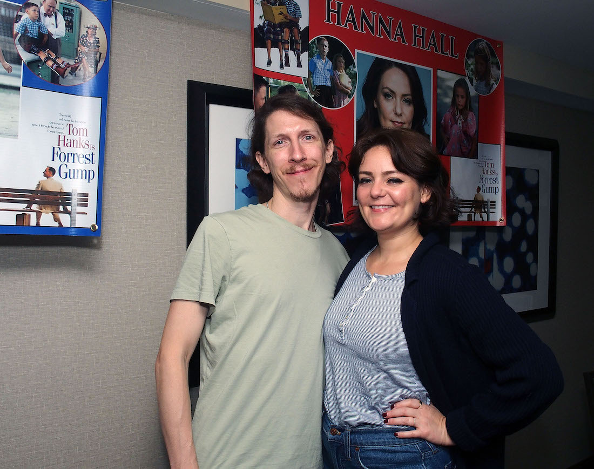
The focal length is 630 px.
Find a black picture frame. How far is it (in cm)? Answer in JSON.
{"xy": [202, 161], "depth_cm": 186.3}
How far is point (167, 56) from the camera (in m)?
1.835
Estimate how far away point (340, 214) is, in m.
2.039
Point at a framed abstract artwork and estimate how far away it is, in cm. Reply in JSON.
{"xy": [217, 161], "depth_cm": 189.2}
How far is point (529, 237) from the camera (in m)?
2.822
